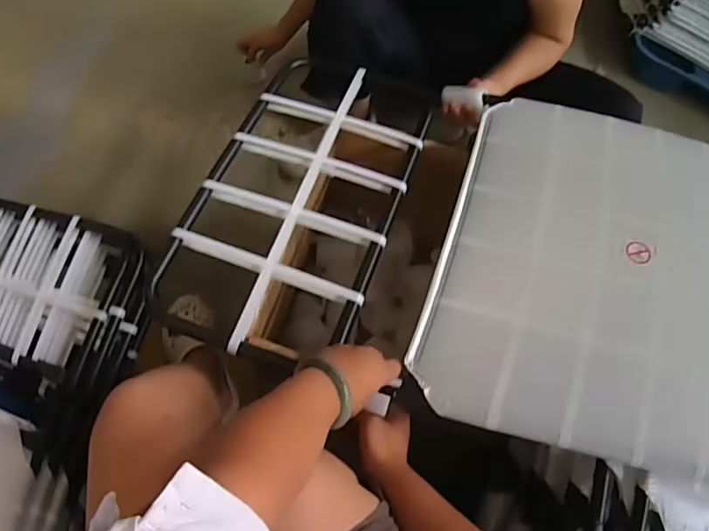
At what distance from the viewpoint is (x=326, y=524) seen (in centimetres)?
44.3

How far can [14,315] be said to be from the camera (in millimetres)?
743

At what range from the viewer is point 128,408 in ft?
1.53

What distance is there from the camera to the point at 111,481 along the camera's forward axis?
43.1 centimetres

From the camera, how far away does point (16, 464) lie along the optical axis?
60.8 centimetres

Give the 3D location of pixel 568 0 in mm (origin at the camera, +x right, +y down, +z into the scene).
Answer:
(400, -503, 864)

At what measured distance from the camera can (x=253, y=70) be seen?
1.27 meters

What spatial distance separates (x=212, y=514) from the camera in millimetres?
280

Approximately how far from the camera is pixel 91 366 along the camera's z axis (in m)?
0.74

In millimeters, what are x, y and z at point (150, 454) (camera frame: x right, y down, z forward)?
(-180, 165, 433)

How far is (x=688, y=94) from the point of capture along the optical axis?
1.65 metres

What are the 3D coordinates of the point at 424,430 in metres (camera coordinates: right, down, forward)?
(0.117, 0.265, 0.849)
